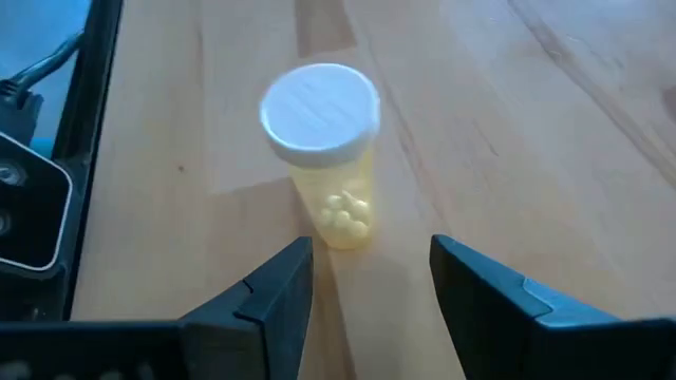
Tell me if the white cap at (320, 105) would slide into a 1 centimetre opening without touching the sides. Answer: no
